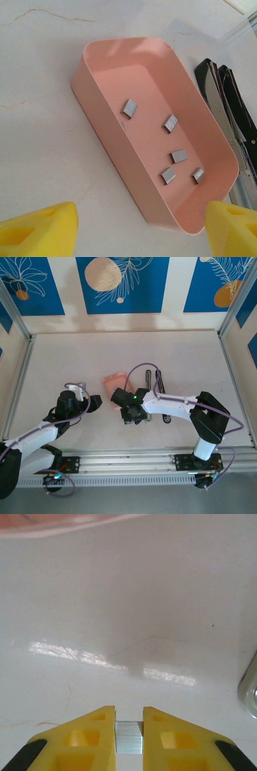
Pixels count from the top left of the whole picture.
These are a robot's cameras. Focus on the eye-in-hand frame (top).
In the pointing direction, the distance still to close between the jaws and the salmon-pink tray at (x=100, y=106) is 95 millimetres.
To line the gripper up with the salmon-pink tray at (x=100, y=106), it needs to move 32 millimetres left.
